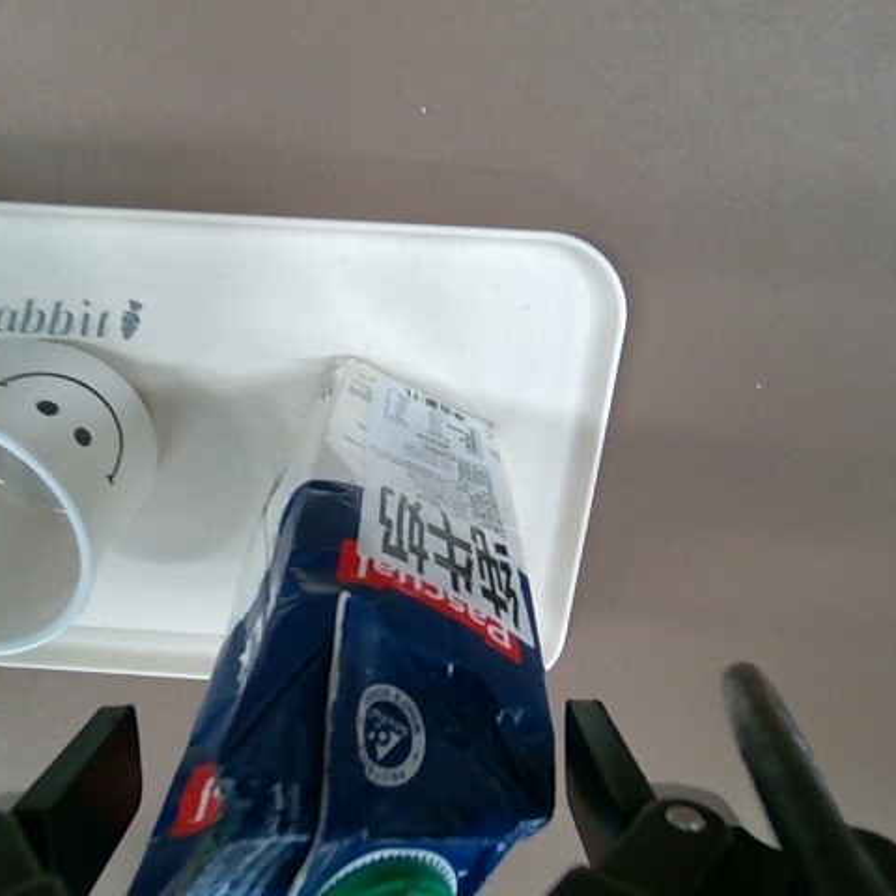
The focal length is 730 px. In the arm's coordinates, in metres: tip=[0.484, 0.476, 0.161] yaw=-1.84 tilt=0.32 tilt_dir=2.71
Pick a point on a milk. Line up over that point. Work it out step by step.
Milk: pixel (387, 674)
Where the gripper would land: (389, 434)
Offset right in the image ~ 0.009 m
Offset up in the image ~ 0.023 m (measured parallel to the ground, though from here the point appears below the landing spot)
Image right, in the arm's axes = (cos(yaw), sin(yaw)) = (cos(-1.84), sin(-1.84)) = (-0.266, -0.964)
Image up, in the arm's axes = (-sin(yaw), cos(yaw)) = (0.964, -0.266)
Move = offset right * image right + offset up * image up = 0.009 * (-0.266, -0.964) + 0.023 * (0.964, -0.266) = (0.020, -0.015) m
Goal = tip + move = (0.484, 0.476) + (0.020, -0.015) = (0.504, 0.461) m
Distance to move = sqrt(0.020**2 + (-0.015)**2) = 0.025 m
Lined up already (within 0.02 m)? 0.025 >= 0.02, so no
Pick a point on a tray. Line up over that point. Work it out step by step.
Tray: pixel (361, 280)
Where the gripper would land: (389, 434)
Offset right in the image ~ -0.010 m
Offset up in the image ~ 0.066 m
Image right, in the arm's axes = (cos(yaw), sin(yaw)) = (cos(-1.84), sin(-1.84)) = (-0.266, -0.964)
Image up, in the arm's axes = (-sin(yaw), cos(yaw)) = (0.964, -0.266)
Move = offset right * image right + offset up * image up = -0.010 * (-0.266, -0.964) + 0.066 * (0.964, -0.266) = (0.066, -0.008) m
Goal = tip + move = (0.484, 0.476) + (0.066, -0.008) = (0.550, 0.468) m
Distance to move = sqrt(0.066**2 + (-0.008)**2) = 0.066 m
Lined up already (within 0.02 m)? 0.066 >= 0.02, so no
